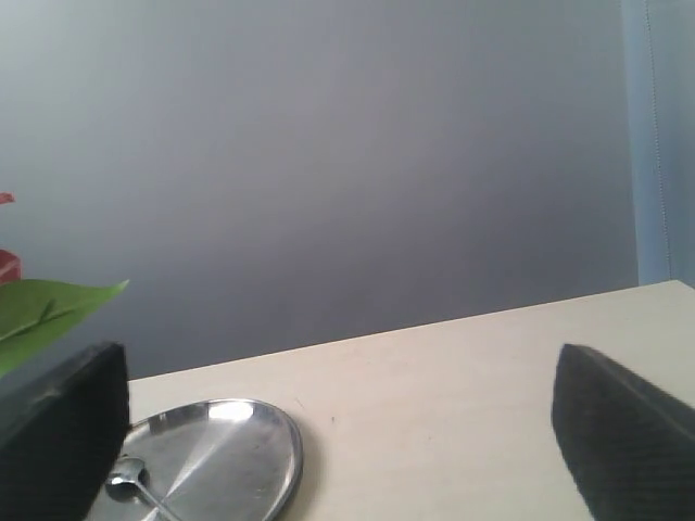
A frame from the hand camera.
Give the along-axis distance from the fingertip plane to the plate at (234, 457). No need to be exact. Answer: The forward distance from the fingertips along the gripper's axis to the plate at (234, 457) is 12 in.
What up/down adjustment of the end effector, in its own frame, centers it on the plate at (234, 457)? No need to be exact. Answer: The gripper's vertical error to the plate at (234, 457), expressed in its own frame, is 12 in down.
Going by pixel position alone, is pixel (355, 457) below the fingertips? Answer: Yes.
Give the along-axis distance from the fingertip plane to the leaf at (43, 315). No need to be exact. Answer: The forward distance from the fingertips along the gripper's axis to the leaf at (43, 315) is 5 in.
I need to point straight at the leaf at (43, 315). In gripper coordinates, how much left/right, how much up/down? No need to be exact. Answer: The in-plane displacement from the gripper axis to the leaf at (43, 315) amounts to 5 in left and 2 in down.
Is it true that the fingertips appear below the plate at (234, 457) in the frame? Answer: No.
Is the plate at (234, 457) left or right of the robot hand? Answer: To bring the tool in line with the plate at (234, 457), nudge it left.
